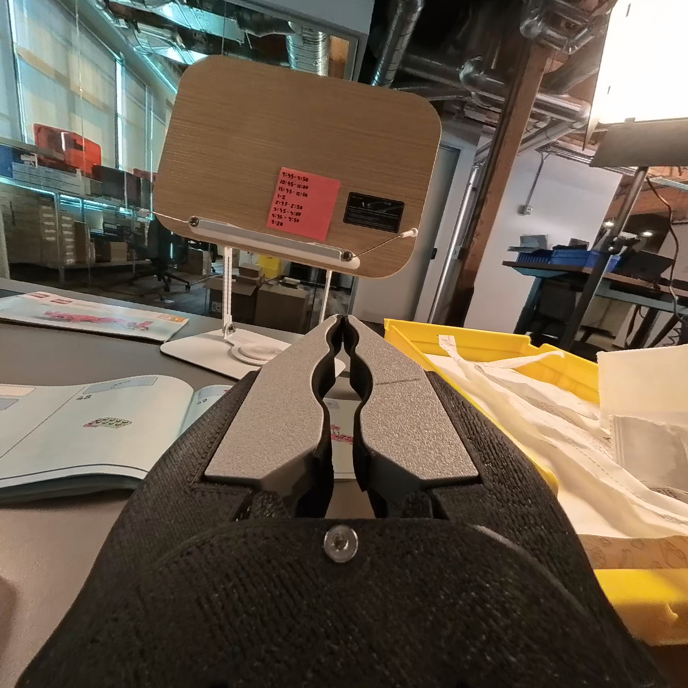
(1) How far is it from pixel (580, 162) over to pixel (598, 306) (cm)? Digits only.
Solution: 325
(2) How far is it from pixel (479, 323) over to pixel (569, 51) (cm)? Digits only.
Solution: 305
(3) How far is it from pixel (159, 311) over to pixel (519, 276) (cm)? Digits only.
Solution: 501
